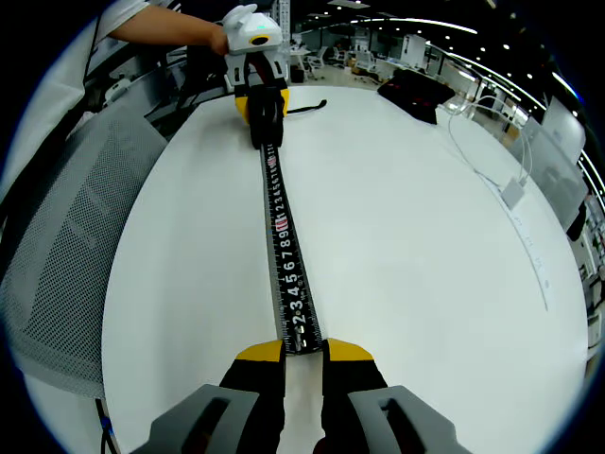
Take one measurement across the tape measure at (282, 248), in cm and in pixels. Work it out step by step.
Actual span ≈ 2.7 cm
Opposite edges: (267, 252), (299, 245)
Apparent span = √((299 − 267)² + (252 − 245)²) = 33 px
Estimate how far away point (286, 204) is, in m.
0.180
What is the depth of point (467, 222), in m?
0.194
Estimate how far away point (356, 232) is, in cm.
18.0
